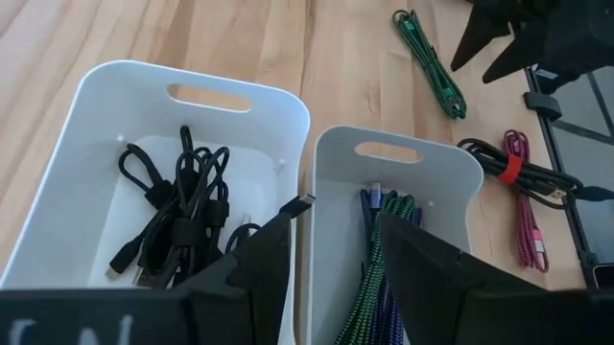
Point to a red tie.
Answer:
[511,170]

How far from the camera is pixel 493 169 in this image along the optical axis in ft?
1.08

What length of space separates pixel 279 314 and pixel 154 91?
0.603 feet

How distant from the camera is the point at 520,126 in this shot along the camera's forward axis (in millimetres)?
402

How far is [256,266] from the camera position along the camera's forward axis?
0.220 feet

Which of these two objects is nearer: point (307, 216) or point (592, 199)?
point (307, 216)

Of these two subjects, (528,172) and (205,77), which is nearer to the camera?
(205,77)

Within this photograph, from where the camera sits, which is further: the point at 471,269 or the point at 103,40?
the point at 103,40

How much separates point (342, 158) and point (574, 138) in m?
0.39

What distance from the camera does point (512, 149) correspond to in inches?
14.44

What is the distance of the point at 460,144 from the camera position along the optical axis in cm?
33.5

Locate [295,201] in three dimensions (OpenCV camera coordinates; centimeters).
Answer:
(-0.9, 1.6, 18.5)

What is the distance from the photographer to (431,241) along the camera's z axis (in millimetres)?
82

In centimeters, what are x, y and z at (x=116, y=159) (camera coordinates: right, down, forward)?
(-14.6, -1.2, 23.3)

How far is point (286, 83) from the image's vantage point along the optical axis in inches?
12.59

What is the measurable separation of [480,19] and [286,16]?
203mm

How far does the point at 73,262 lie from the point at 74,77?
162 millimetres

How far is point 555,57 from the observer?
9.50 inches
